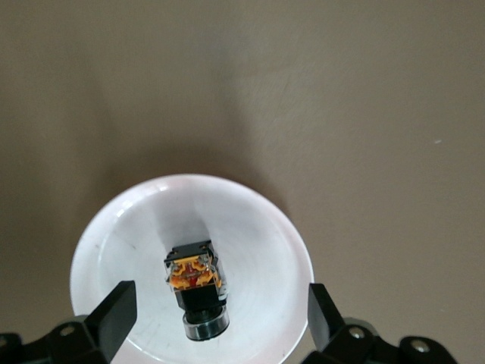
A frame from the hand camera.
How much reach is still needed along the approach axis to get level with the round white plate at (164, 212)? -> 62 millimetres
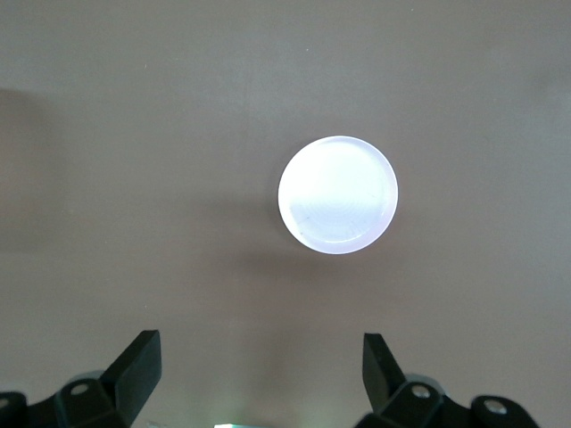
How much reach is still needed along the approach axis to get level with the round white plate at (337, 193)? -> 386 millimetres
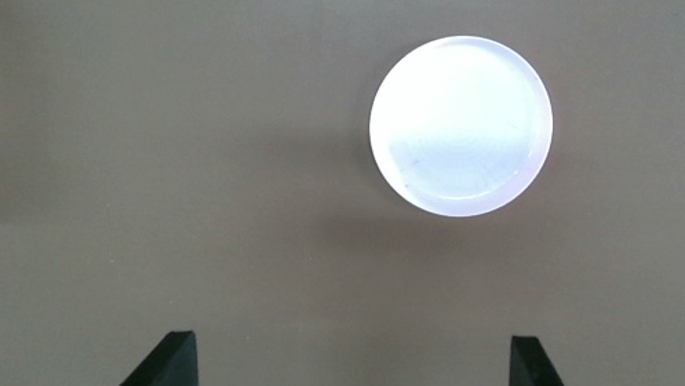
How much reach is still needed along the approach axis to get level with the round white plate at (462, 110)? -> 390 millimetres
